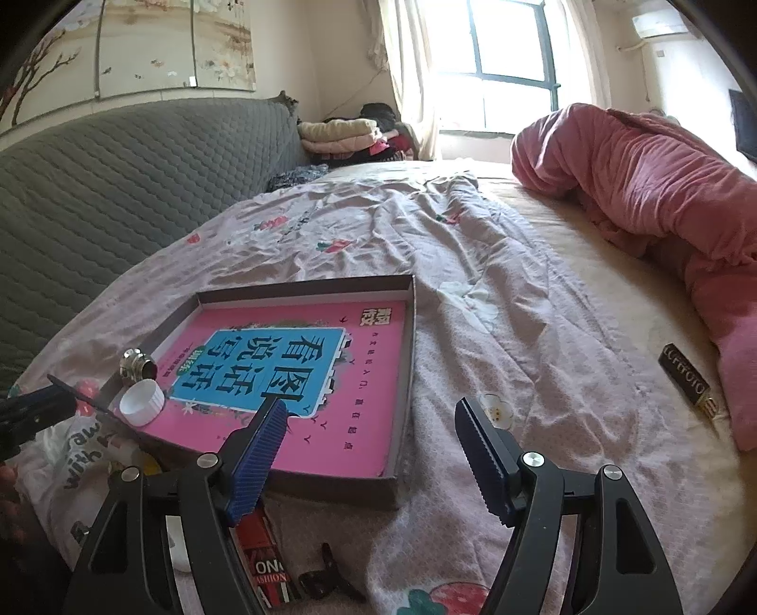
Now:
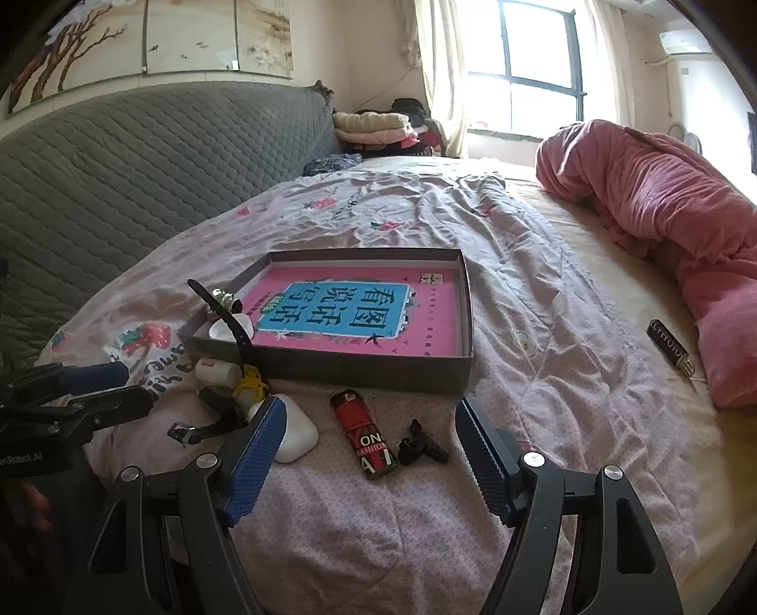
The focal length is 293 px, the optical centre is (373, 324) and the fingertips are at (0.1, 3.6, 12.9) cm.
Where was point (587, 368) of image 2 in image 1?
[586, 447]
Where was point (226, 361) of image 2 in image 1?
[133, 441]
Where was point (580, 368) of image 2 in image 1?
[575, 448]
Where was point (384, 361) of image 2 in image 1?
[280, 476]
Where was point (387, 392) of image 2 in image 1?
[296, 500]
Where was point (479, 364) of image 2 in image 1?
[419, 468]
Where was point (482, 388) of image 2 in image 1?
[419, 508]
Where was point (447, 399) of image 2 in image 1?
[373, 515]
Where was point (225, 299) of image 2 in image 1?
[136, 361]
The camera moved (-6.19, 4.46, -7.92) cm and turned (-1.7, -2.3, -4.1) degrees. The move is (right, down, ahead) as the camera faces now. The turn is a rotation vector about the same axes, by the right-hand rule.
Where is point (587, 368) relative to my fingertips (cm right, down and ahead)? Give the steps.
Same point in image 1: (586, 447)
Lens distortion: too large to triangulate
Depth by eye ≈ 21.6 cm
Right of the camera ≈ 19.9 cm
Down from the camera ≈ 4.0 cm
Offset = (right, down, depth) − fingertips = (19.9, 4.0, 21.6) − (0.1, 3.6, 12.9) = (19.8, 0.4, 8.7) cm
Between the fingers? no
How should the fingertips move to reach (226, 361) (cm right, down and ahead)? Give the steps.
Same point in image 1: (133, 441)
Lens distortion: too large to triangulate
Depth by eye ≈ 26.2 cm
Right of the camera ≈ -14.5 cm
Down from the camera ≈ 3.6 cm
Offset = (right, down, depth) − fingertips = (-14.5, 3.6, 26.2) − (0.1, 3.6, 12.9) = (-14.6, 0.0, 13.3) cm
Between the fingers? no
